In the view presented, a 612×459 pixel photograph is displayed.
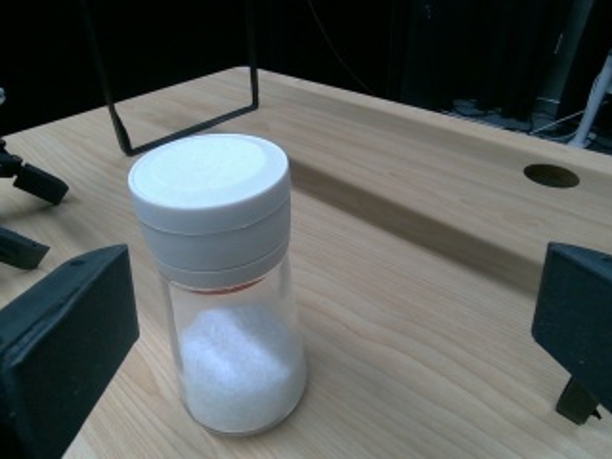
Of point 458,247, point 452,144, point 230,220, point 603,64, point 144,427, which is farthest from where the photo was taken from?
point 603,64

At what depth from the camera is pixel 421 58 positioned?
7.107 ft

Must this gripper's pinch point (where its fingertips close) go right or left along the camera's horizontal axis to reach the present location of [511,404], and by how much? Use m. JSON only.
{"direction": "right", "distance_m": 0.110}

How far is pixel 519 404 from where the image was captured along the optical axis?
23.7 cm

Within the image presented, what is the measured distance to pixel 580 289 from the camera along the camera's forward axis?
0.081 meters

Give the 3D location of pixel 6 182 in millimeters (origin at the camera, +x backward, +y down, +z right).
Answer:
(-448, -52, -332)

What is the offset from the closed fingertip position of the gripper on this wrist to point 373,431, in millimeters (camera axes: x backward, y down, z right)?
(-110, 101, 31)

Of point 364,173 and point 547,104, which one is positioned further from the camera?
point 547,104

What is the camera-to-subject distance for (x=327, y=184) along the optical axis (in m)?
0.427

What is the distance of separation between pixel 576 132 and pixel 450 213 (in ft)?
6.289

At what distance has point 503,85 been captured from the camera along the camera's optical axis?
2262 millimetres

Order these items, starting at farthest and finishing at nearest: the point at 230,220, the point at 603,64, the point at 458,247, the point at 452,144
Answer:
the point at 603,64
the point at 452,144
the point at 458,247
the point at 230,220

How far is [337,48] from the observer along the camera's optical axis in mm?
1846

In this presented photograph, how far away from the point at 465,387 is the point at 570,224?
213mm

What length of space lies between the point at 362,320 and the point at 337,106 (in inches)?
15.81

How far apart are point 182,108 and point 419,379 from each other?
519mm

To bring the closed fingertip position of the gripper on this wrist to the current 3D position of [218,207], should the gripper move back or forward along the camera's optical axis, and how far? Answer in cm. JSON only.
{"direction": "forward", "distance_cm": 3.8}

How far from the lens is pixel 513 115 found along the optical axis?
2263 mm

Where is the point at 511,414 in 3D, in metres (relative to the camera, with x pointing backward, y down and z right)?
(-0.232, 0.102, 0.113)

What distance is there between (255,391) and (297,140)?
360 millimetres

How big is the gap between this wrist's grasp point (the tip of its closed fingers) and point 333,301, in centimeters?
19.0

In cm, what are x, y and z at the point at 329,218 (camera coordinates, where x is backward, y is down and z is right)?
(-37.7, -1.0, 2.1)

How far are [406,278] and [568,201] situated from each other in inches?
8.09

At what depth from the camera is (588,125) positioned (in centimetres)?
185.1

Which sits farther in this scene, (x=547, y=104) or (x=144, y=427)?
(x=547, y=104)

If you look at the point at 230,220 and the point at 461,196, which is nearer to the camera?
the point at 230,220

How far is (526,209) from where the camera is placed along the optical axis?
393 mm
